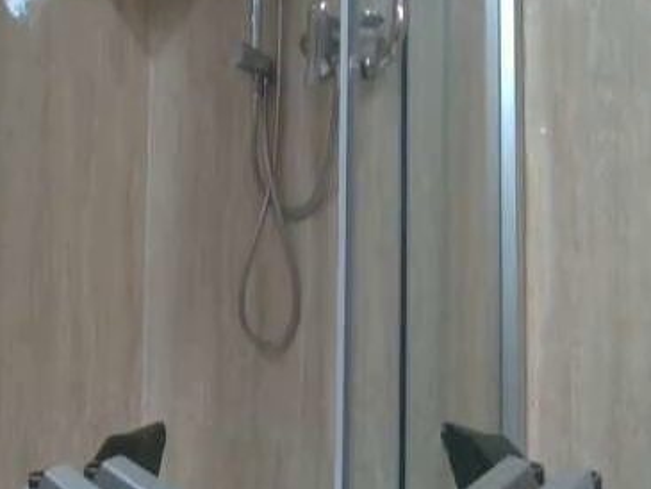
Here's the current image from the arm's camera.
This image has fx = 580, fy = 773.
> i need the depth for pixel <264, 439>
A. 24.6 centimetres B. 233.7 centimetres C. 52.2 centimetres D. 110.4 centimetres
D
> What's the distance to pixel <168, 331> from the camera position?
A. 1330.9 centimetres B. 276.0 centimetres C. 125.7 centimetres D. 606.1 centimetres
C
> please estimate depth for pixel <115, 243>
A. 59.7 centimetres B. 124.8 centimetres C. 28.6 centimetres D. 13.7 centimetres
B
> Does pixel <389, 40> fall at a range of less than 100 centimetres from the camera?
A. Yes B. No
A
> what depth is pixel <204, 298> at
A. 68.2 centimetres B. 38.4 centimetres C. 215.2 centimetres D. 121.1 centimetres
D
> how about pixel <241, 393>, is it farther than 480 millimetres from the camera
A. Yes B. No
A
